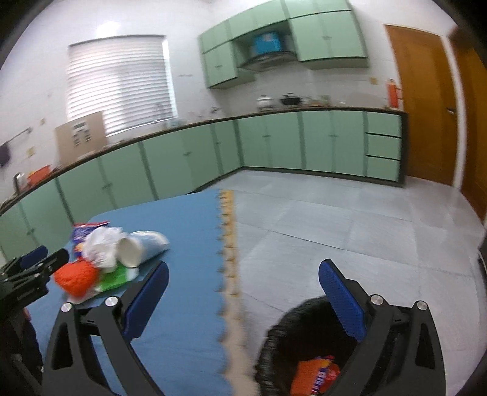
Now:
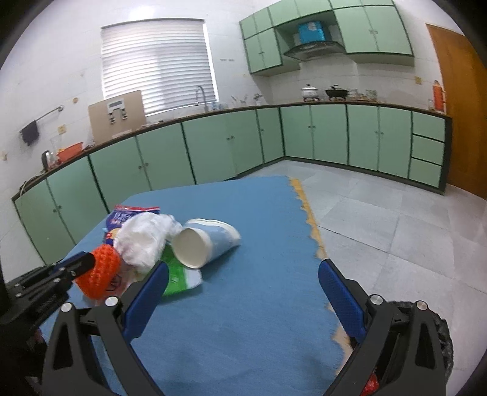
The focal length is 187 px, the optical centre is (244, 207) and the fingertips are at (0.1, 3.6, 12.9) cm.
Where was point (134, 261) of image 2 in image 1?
[100, 265]
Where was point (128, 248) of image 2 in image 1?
[96, 256]
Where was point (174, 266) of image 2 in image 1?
[120, 266]
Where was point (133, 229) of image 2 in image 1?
[95, 241]
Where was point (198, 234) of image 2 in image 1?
[132, 241]
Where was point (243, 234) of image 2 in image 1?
[172, 240]
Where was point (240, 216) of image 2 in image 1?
[172, 226]
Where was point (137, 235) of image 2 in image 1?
[99, 246]
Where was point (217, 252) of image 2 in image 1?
[148, 254]
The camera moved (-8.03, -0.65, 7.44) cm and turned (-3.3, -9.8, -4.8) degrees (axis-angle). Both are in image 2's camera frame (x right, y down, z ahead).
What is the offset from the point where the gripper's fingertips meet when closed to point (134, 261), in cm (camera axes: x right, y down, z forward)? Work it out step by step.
Same point in image 1: (100, 265)
Lens distortion: too large to triangulate
Depth ~ 17.3 cm
Right of the camera ~ -12.0 cm
Down from the camera ~ 5.9 cm
From the fingertips = (right, down, depth) - fingertips = (-12.0, 5.9, 17.3) - (0.1, 3.6, 12.9) = (-12.1, 2.3, 4.4) cm
Is that point where the fingertips would close? no
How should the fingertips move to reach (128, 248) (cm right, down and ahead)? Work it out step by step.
Same point in image 1: (96, 256)
Lens distortion: too large to triangulate
Depth ~ 17.9 cm
Right of the camera ~ -13.1 cm
Down from the camera ~ 4.6 cm
From the fingertips = (right, down, depth) - fingertips = (-13.1, 4.6, 17.9) - (0.1, 3.6, 12.9) = (-13.2, 1.0, 5.0) cm
Is that point where the fingertips would close? no
